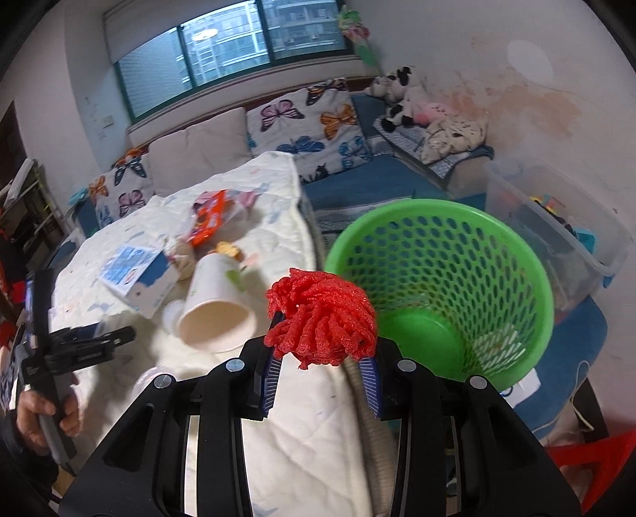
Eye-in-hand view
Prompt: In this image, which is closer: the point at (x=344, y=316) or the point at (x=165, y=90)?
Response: the point at (x=344, y=316)

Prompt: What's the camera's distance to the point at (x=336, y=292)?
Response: 97 mm

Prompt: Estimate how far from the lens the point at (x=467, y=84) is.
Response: 691 mm

